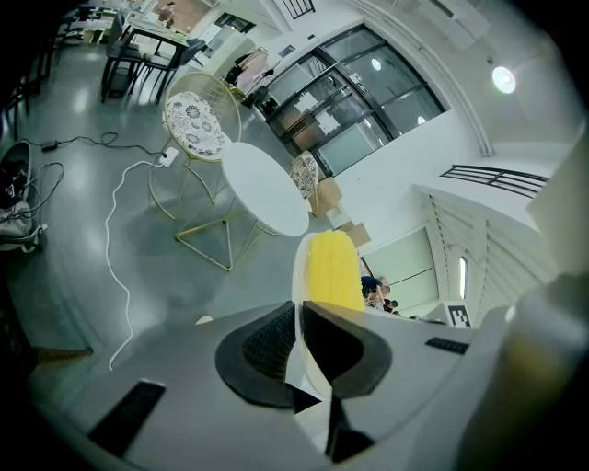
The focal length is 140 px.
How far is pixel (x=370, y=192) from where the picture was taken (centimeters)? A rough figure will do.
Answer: approximately 325 cm
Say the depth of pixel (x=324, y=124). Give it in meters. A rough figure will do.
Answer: approximately 3.11 m
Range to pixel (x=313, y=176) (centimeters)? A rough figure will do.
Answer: approximately 101 cm
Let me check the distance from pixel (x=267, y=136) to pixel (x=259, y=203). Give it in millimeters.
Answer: approximately 3540 mm
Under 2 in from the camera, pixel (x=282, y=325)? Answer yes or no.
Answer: no
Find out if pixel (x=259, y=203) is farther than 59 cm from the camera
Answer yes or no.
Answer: no
